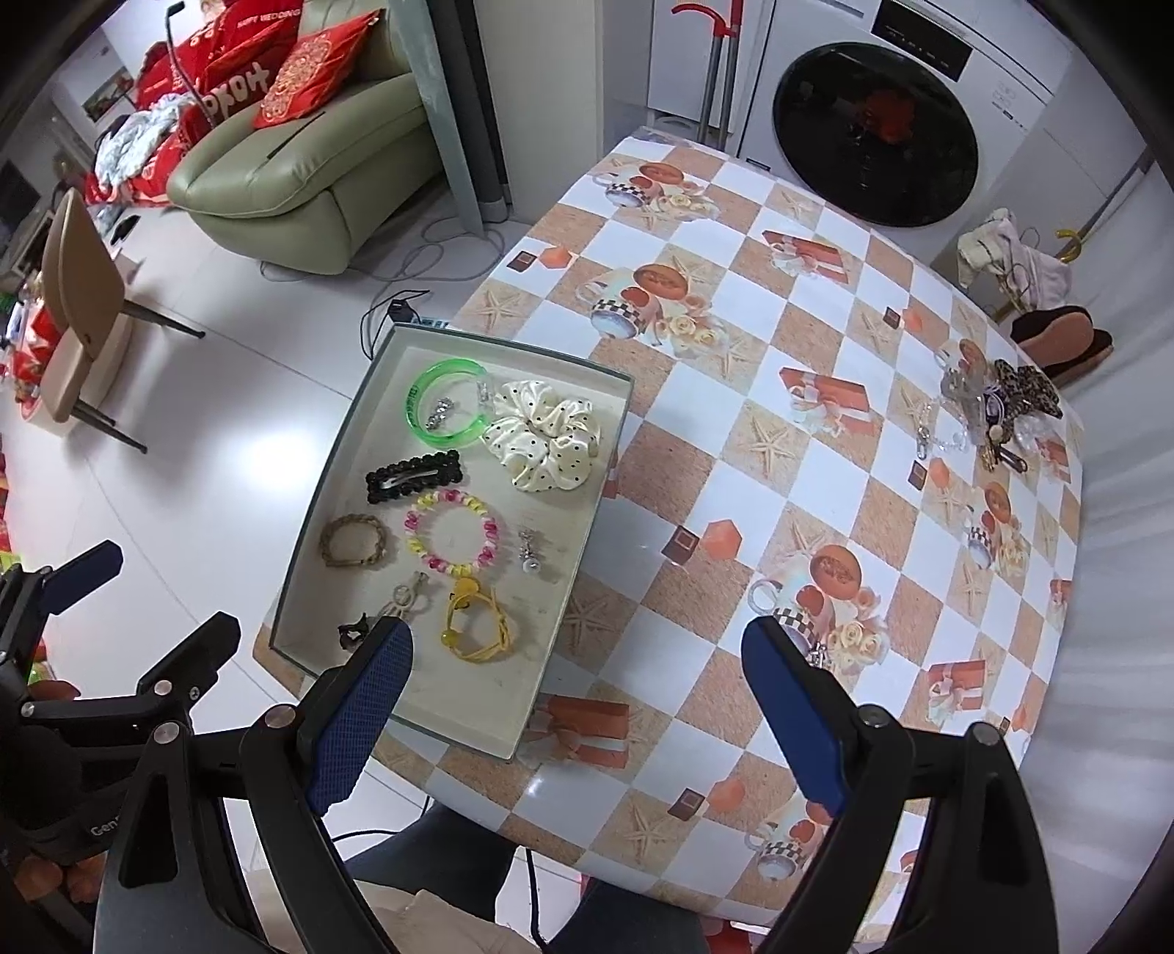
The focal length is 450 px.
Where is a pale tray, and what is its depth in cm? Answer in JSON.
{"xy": [478, 707], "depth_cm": 30.4}
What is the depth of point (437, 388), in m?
0.36
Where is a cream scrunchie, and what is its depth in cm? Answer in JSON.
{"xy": [548, 459], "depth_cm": 31.2}
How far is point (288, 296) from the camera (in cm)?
108.4
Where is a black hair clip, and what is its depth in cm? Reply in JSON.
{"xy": [405, 478], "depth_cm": 33.6}
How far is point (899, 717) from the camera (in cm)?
28.6
